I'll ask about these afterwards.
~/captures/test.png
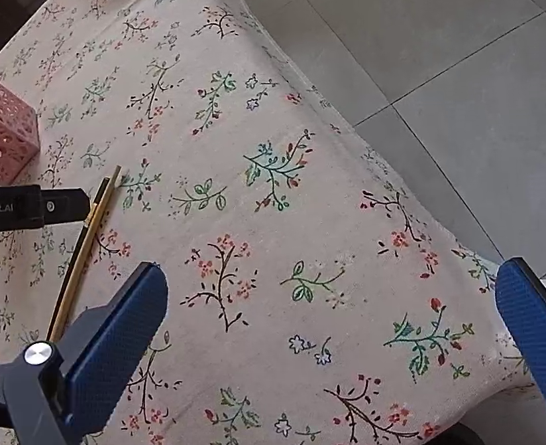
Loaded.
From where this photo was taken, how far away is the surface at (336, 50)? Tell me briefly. Somewhere near 58.7 centimeters.
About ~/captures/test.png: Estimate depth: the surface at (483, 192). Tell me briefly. Depth: 44.3 centimeters.
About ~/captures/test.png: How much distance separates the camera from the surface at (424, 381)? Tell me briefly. Roughly 18.1 centimeters from the viewpoint.
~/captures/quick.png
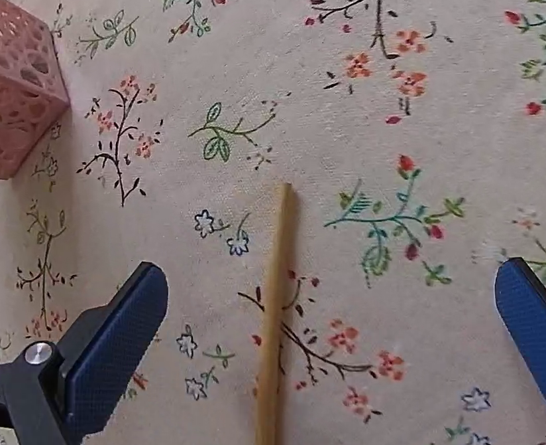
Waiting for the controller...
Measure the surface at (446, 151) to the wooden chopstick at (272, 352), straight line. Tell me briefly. About 8.9 centimeters, straight-line.
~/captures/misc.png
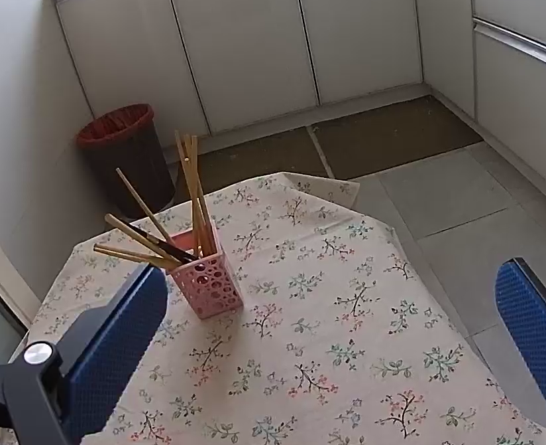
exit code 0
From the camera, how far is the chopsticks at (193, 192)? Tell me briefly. Around 54.4 centimeters.
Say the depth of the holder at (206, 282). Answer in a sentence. The camera is 53.1 centimeters from the holder at (206, 282).
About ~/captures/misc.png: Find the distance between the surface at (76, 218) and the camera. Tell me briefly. Maybe 112.6 centimeters.
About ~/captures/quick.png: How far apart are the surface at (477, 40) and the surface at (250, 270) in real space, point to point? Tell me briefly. 11.4 centimeters
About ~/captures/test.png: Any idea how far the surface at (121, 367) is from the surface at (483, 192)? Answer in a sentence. The distance is about 46.1 centimeters.
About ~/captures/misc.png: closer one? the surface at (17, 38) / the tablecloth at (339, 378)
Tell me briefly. The tablecloth at (339, 378), by the look of it.
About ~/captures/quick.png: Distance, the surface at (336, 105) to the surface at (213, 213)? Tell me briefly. Approximately 5.9 centimeters.
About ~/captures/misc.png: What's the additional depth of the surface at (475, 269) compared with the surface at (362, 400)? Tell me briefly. By about 39.9 centimeters.
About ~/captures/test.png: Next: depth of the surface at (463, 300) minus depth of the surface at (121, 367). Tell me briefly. Around 10.0 centimeters deeper.
